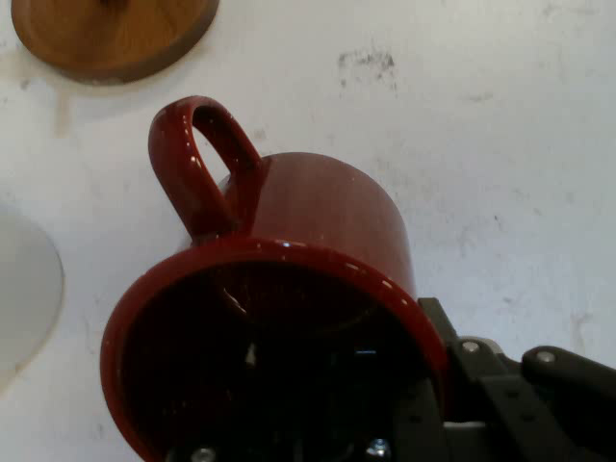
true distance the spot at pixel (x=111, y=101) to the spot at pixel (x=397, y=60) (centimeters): 18.8
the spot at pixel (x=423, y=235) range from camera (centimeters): 31.3
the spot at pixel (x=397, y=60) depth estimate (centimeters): 35.9
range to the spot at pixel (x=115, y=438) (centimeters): 30.5
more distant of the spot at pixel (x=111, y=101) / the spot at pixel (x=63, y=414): spot at pixel (x=111, y=101)
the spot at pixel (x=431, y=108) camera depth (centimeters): 34.1
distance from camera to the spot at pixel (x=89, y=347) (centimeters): 32.6
